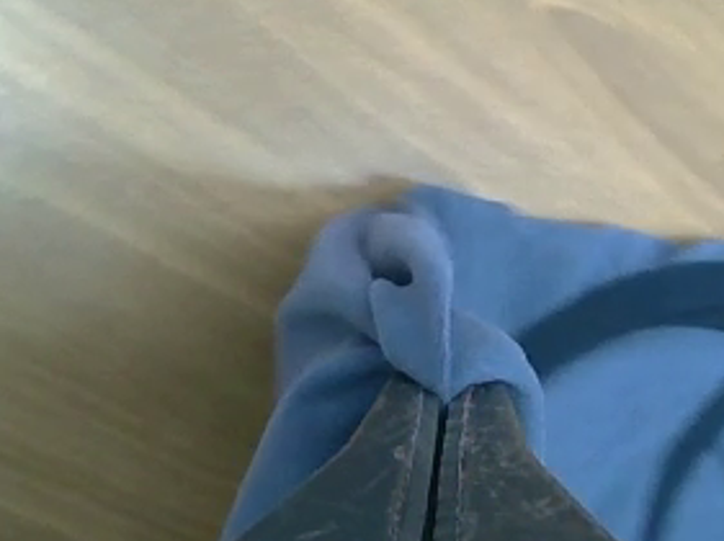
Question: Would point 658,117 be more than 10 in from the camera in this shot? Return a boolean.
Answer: true

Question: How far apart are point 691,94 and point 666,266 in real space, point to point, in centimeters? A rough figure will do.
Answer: 6 cm

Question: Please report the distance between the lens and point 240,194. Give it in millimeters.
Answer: 292 mm

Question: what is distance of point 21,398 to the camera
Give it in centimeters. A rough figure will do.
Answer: 27 cm

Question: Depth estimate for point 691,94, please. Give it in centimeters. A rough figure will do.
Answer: 35 cm

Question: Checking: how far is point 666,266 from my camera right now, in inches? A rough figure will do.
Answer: 14 in

